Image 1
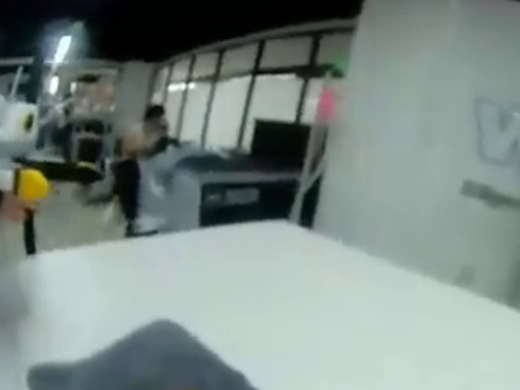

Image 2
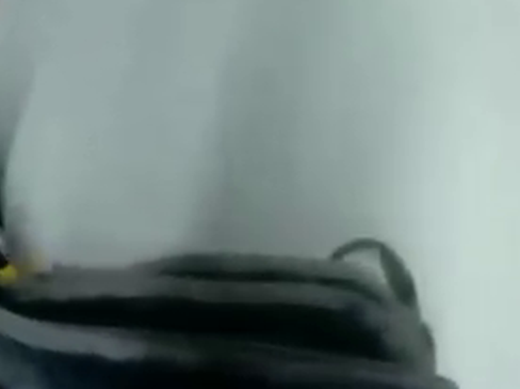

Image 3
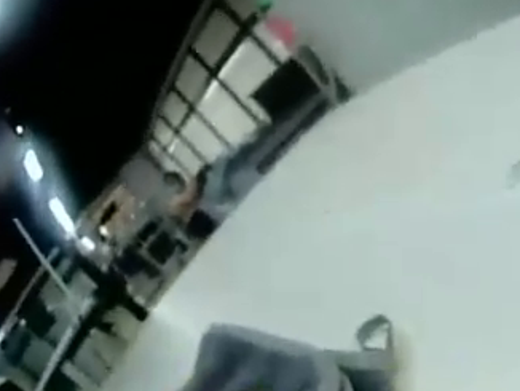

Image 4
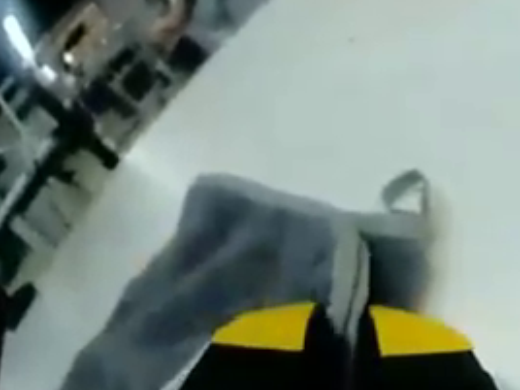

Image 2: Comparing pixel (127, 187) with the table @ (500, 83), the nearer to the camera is the table @ (500, 83).
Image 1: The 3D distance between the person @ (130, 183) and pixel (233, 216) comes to 1.13 m.
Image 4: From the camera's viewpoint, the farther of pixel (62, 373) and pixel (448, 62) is pixel (62, 373).
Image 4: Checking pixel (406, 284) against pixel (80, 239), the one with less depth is pixel (406, 284).
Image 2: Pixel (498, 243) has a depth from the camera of 0.14 m.
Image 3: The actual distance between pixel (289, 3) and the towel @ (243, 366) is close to 2.76 m.
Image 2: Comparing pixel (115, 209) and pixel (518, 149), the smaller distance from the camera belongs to pixel (518, 149).
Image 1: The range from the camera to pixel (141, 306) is 0.48 m.
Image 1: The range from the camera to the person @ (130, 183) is 2.86 m.
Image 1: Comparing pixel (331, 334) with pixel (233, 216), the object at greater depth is pixel (233, 216).
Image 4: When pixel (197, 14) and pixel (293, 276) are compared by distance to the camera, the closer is pixel (293, 276).
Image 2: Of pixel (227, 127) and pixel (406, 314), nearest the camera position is pixel (406, 314).
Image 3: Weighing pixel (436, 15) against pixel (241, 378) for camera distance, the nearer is pixel (241, 378).
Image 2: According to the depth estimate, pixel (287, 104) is 0.18 m from the camera.
